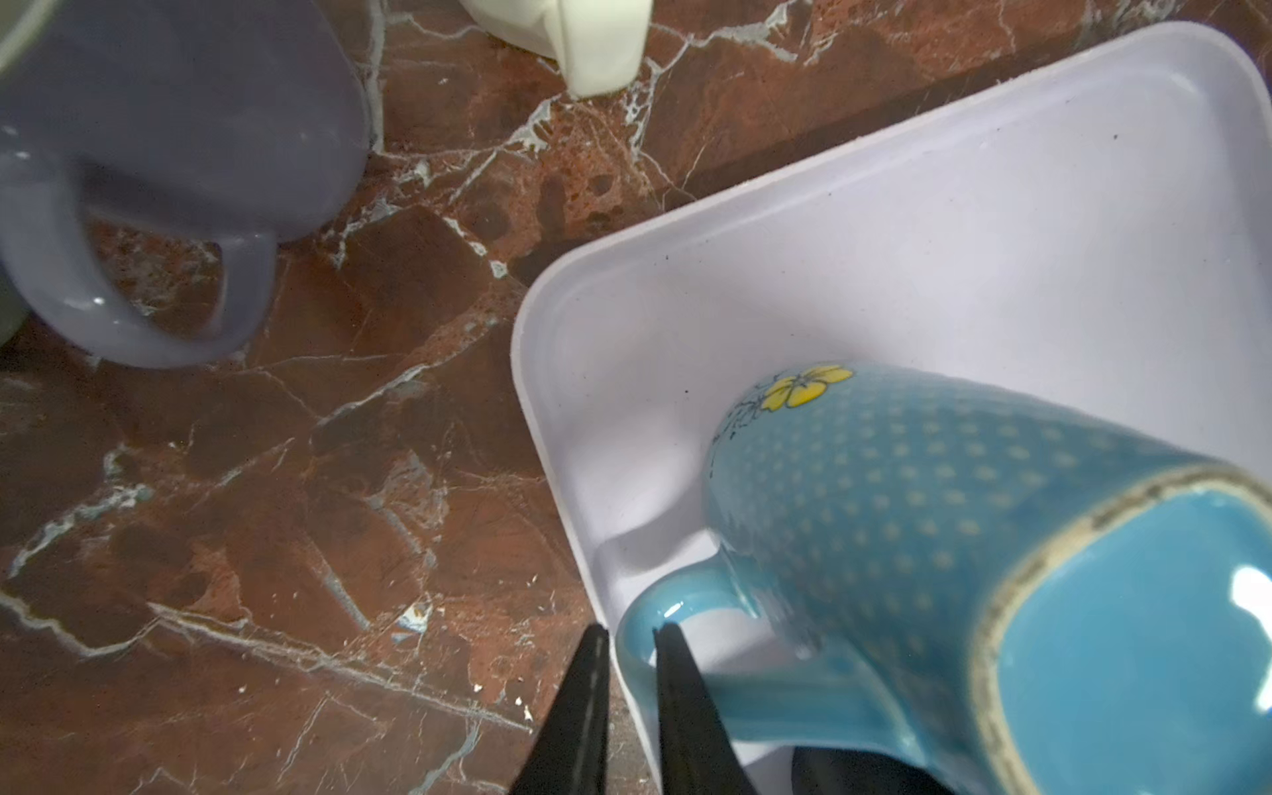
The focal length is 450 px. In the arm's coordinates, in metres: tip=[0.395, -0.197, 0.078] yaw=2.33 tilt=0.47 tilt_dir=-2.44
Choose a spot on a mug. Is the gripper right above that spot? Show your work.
Mug: pixel (1009, 570)
Spot straight below the gripper: (624, 549)
Error right in the picture: about 0.048 m
Error up in the picture: about 0.029 m, ignoring height (the point only appears below the landing spot because of the viewpoint)
Picture right, in the arm's axes = (cos(yaw), sin(yaw)) = (cos(2.33), sin(2.33)) = (-0.688, 0.725)
Picture up, in the arm's axes = (-sin(yaw), cos(yaw)) = (-0.725, -0.688)
Move = error right * picture right + error up * picture up = 0.048 * (-0.688, 0.725) + 0.029 * (-0.725, -0.688) = (-0.054, 0.015) m
New position = tip + move = (0.395, -0.197) + (-0.054, 0.015) = (0.341, -0.182) m
Length of the move = sqrt((-0.054)^2 + 0.015^2) = 0.056 m
Lined up (within 0.02 m)? 0.056 >= 0.02, so no
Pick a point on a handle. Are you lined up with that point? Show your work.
Handle: pixel (112, 340)
Spot straight below the gripper: (624, 549)
Error right in the picture: about -0.106 m
Error up in the picture: about 0.062 m
Picture right, in the arm's axes = (cos(yaw), sin(yaw)) = (cos(2.33), sin(2.33)) = (-0.688, 0.725)
Picture up, in the arm's axes = (-sin(yaw), cos(yaw)) = (-0.725, -0.688)
Move = error right * picture right + error up * picture up = -0.106 * (-0.688, 0.725) + 0.062 * (-0.725, -0.688) = (0.028, -0.120) m
New position = tip + move = (0.395, -0.197) + (0.028, -0.120) = (0.423, -0.317) m
Length of the move = sqrt(0.028^2 + (-0.120)^2) = 0.123 m
Lined up (within 0.02 m)? 0.123 >= 0.02, so no
